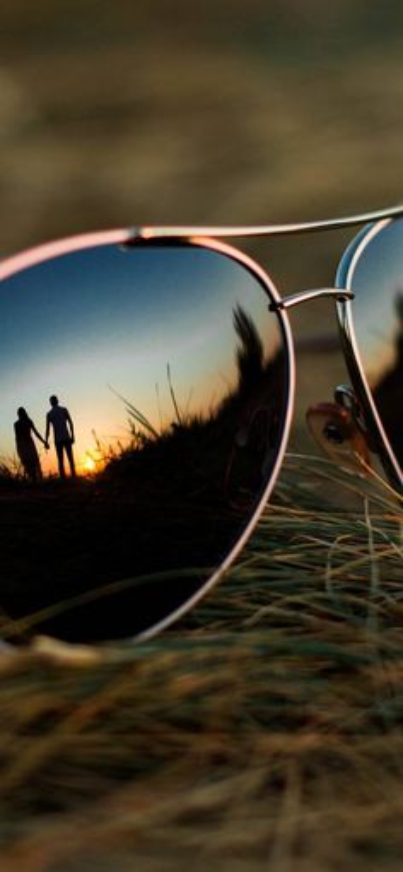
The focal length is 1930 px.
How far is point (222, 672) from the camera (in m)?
0.270
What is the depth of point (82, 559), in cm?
29.6
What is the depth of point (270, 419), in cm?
33.2
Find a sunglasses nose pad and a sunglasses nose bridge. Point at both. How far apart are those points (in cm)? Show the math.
Sunglasses nose pad: at (338, 435), depth ≈ 36.2 cm
Sunglasses nose bridge: at (311, 296), depth ≈ 34.8 cm
Gap across the image ≈ 2.6 cm
Depth gap = 36.2 − 34.8 = 1.4 cm
Distance = √(gap across the image² + depth gap²) = √(2.6² + 1.4²) = 3.0 cm
